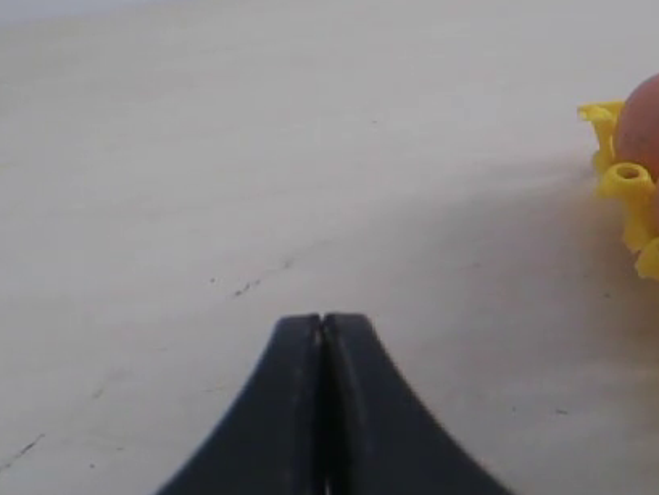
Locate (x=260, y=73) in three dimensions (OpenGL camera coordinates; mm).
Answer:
(-47, 119, -532)

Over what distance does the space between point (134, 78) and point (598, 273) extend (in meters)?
0.344

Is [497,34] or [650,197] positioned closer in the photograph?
[650,197]

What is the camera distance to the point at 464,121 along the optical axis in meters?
0.457

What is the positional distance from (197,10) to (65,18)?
111 mm

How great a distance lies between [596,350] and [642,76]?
23.1 centimetres

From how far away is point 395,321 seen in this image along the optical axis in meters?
0.345

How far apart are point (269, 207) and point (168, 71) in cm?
18.7

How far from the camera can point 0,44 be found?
611 millimetres

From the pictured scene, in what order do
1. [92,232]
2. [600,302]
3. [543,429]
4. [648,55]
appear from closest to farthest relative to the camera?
[543,429] → [600,302] → [92,232] → [648,55]

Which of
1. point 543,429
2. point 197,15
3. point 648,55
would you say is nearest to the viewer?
point 543,429

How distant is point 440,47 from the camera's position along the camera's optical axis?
0.534 metres

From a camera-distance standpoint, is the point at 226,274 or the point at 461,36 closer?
the point at 226,274

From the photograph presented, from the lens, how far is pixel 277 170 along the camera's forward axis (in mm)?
439

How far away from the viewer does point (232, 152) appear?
45.8cm

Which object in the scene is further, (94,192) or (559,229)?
(94,192)

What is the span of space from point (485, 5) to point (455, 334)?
33.2cm

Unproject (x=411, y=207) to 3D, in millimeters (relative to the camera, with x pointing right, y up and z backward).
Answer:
(42, 20, -402)

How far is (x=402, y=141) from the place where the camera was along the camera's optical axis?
0.448 m

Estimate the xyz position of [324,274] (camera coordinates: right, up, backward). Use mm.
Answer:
(-2, -13, -371)

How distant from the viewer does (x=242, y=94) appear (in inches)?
20.14

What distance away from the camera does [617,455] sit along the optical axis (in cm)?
29.0

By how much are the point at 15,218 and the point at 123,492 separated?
192 mm
